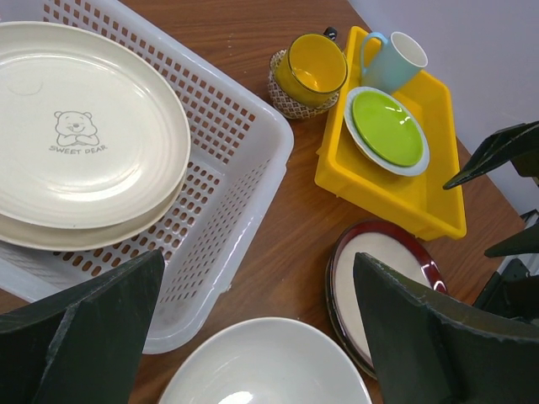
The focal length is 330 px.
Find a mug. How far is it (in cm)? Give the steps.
Position in the image: (401, 58)
Edge pixels: (360, 63), (427, 63)
Apparent span = 427 - 360 = 67 px
True span ≈ 11.7 cm
Distance from the camera = focal length * true span / apparent span = 330 * 11.7 / 67 = 57.6 cm
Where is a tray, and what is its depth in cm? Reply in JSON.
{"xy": [362, 189], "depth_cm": 43.7}
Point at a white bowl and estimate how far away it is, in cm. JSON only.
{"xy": [270, 359], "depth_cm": 29.1}
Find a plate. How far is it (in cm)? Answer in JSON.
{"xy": [96, 147], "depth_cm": 29.7}
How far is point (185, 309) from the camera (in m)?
0.237
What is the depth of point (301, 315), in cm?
37.9
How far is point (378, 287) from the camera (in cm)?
11.3
